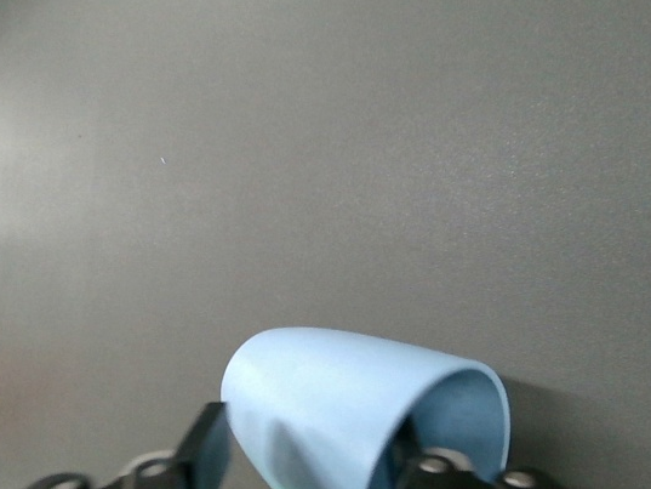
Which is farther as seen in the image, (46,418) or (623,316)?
(46,418)

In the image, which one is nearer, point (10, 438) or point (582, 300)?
point (582, 300)

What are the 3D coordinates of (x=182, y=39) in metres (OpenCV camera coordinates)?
(-0.115, -0.164, 0.385)

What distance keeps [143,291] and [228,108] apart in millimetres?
161

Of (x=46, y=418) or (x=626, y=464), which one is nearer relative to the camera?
(x=626, y=464)

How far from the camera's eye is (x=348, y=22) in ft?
0.867

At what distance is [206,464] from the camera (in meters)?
0.133

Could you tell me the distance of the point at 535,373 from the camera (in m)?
0.173

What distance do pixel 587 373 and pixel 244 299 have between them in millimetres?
195

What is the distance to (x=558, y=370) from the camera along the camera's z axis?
16.8 cm

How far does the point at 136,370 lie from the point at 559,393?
31.6 cm

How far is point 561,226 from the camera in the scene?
17.5 centimetres

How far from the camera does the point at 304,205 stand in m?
0.268

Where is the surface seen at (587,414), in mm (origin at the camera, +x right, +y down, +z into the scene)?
(92, 60, 160)

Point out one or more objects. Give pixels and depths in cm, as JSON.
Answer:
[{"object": "cup", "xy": [321, 409], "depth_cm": 14.4}]

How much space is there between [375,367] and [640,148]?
0.119 meters

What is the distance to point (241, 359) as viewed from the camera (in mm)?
190

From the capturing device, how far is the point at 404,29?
238 mm
